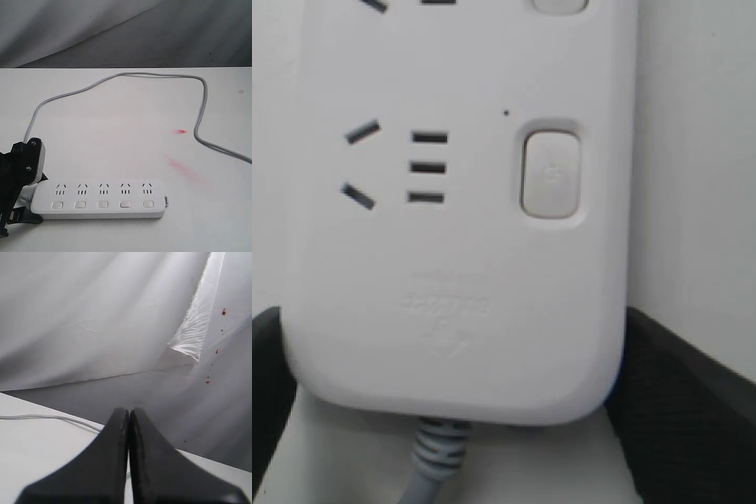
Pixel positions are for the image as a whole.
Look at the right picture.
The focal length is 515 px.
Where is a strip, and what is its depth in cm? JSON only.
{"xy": [451, 263], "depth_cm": 10.3}
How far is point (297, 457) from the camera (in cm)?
13.1
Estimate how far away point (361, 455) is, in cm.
13.0
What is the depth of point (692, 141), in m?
0.128
